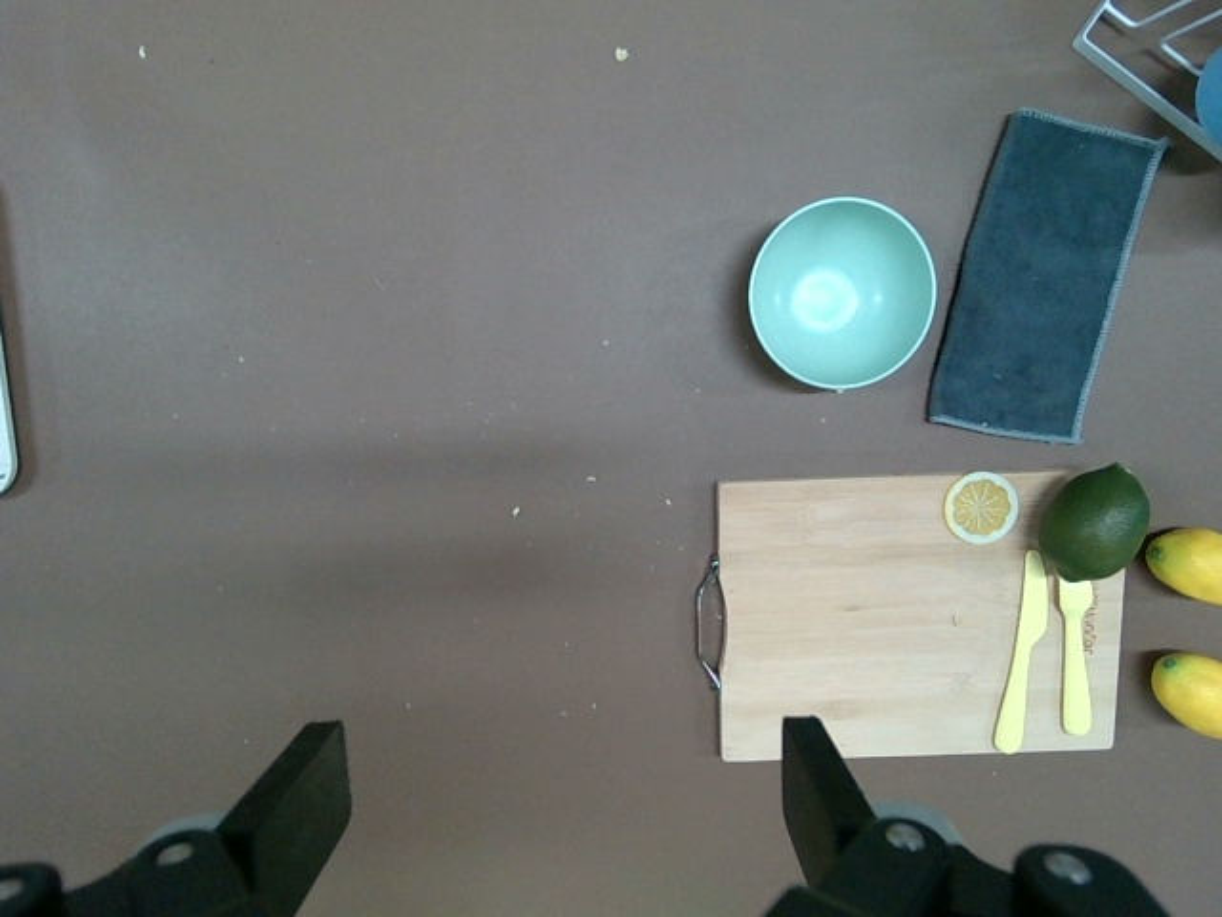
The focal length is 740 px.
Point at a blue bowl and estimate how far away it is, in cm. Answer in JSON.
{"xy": [842, 295], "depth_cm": 55.8}
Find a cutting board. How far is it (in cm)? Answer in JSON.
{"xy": [871, 621], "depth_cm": 59.6}
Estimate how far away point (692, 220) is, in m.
0.561
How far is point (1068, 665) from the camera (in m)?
0.599
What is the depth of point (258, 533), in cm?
59.7
